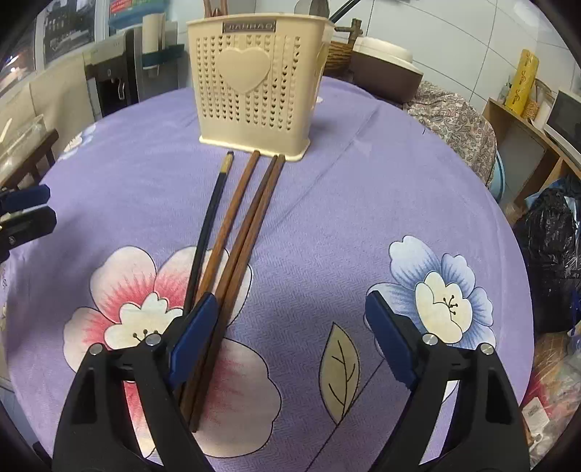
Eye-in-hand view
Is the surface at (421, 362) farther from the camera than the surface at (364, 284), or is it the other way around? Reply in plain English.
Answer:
The more distant is the surface at (364, 284).
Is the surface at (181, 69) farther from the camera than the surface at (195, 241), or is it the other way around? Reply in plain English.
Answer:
The more distant is the surface at (181, 69).
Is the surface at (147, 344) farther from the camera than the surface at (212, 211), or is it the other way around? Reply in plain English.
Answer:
The more distant is the surface at (212, 211).
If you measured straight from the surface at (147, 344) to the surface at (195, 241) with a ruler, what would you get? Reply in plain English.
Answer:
It's about 10.2 cm.
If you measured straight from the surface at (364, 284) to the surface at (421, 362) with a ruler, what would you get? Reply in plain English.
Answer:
9.1 cm or so.
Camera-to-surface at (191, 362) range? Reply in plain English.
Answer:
Roughly 7.3 cm from the viewpoint.
